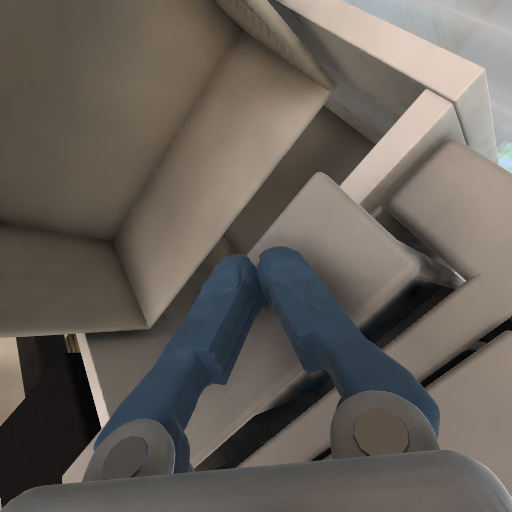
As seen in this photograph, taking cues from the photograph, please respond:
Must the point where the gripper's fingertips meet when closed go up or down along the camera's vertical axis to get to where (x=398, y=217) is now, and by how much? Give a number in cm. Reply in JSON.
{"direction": "up", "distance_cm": 2.8}

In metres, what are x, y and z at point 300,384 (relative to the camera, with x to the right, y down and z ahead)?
(0.047, 0.135, 0.345)

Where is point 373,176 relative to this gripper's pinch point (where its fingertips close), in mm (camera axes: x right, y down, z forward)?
(61, -50, 55)

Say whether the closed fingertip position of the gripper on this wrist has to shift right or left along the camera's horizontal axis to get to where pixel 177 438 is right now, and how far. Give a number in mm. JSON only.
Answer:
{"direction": "left", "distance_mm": 20}

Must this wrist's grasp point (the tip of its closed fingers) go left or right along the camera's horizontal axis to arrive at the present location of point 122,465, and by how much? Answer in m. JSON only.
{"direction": "left", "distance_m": 0.029}

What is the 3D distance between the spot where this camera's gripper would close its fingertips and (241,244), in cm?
62.5

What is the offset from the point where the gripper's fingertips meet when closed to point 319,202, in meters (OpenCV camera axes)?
(0.021, -0.026, -0.001)

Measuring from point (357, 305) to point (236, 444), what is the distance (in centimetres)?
26.5

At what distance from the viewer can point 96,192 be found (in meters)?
0.405

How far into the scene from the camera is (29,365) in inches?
25.44

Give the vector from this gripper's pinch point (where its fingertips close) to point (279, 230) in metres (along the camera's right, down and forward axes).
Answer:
(0.007, -0.017, 0.009)

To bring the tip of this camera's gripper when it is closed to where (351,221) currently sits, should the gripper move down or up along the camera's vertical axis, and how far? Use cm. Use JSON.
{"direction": "up", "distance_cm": 1.8}

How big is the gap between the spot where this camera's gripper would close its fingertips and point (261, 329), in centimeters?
2.4

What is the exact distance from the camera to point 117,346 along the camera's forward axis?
1.215 ft

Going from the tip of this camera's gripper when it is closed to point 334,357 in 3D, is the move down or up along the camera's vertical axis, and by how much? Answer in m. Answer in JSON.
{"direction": "down", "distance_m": 0.017}

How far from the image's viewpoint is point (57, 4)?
26.8cm

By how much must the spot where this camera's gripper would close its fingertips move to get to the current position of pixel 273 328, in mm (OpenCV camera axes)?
(5, 22, 5)

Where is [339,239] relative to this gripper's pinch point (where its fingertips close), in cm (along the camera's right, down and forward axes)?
(2.7, -1.2, -0.8)

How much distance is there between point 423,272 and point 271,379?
96mm

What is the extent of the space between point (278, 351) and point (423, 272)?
90 millimetres
